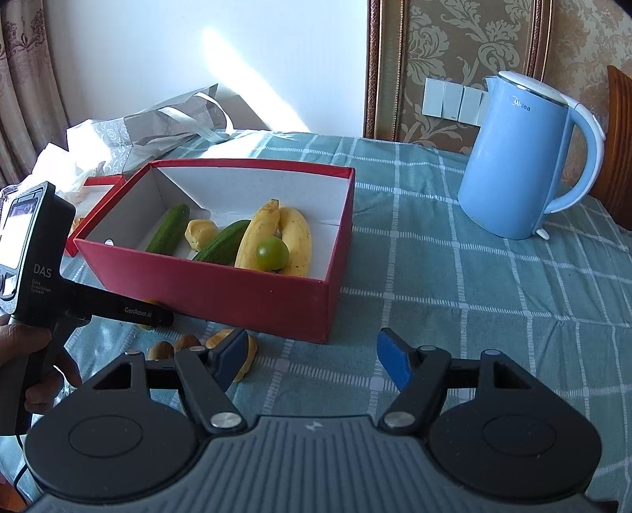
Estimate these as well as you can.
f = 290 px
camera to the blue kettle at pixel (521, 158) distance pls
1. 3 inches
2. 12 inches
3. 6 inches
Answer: 2. 12 inches
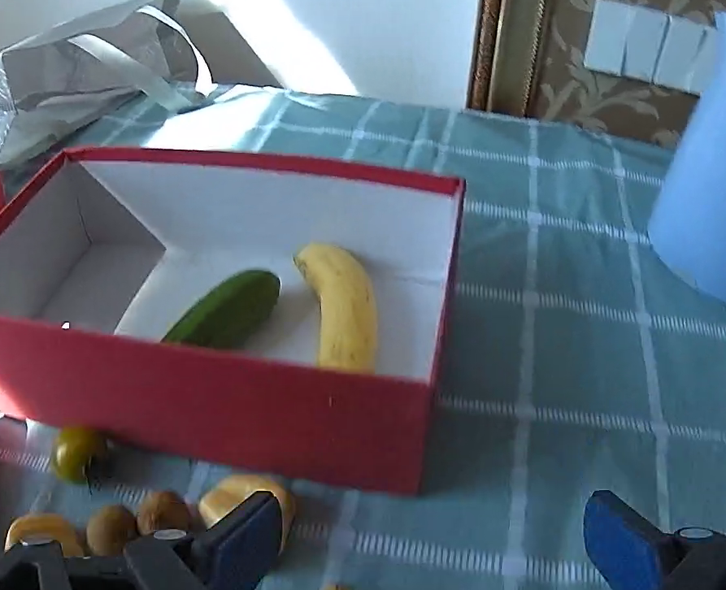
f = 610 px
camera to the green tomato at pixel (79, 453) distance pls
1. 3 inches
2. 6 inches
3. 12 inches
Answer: 3. 12 inches
